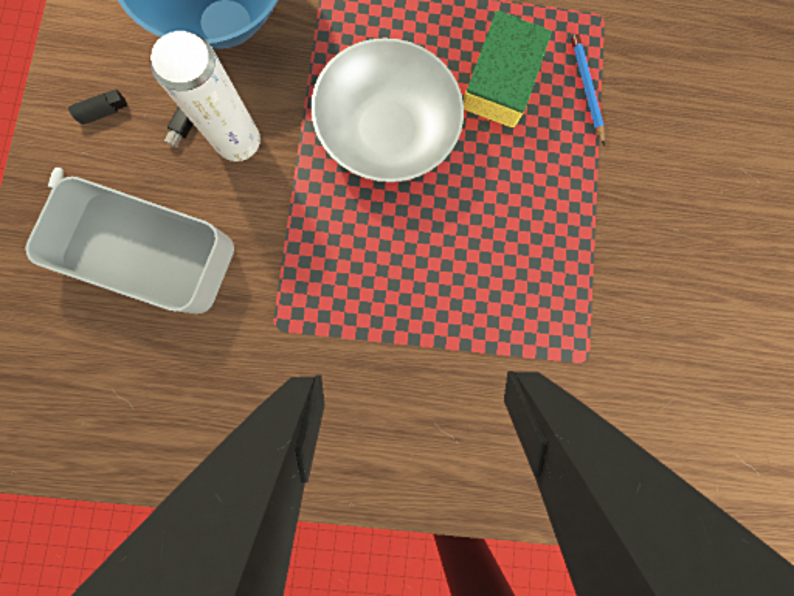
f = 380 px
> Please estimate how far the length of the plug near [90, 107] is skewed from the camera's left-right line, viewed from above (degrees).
25
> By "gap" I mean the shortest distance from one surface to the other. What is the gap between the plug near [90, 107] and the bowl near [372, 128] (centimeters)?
22
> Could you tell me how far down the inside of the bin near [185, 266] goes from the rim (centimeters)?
4
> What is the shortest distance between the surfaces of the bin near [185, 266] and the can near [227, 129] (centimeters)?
8
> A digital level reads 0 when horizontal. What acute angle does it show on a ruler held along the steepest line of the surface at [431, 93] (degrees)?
40
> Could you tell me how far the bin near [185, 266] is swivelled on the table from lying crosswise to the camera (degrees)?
19
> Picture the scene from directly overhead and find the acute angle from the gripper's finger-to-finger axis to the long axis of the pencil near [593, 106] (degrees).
80
